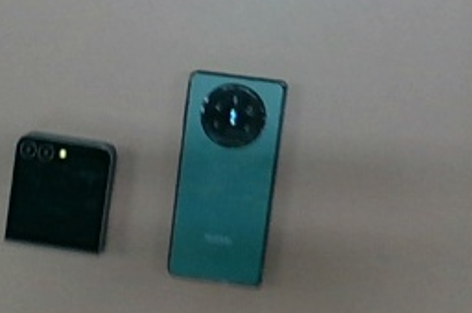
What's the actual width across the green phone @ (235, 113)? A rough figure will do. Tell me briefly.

Somewhere near 7 cm.

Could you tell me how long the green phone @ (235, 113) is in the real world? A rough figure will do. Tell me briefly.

around 15 cm

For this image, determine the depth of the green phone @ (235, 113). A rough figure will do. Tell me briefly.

Estimated at 52 cm.

